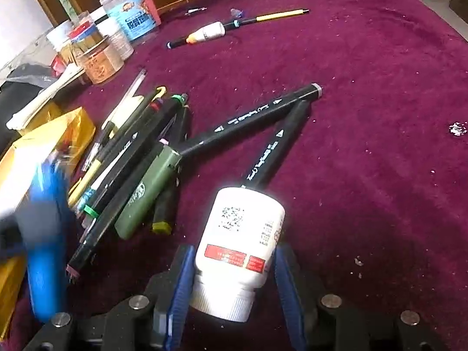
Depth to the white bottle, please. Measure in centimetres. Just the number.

11.0

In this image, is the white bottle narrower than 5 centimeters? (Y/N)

Y

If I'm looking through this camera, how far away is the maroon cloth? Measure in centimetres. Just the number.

11.4

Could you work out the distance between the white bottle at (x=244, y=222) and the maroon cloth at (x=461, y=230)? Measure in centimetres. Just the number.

13.2

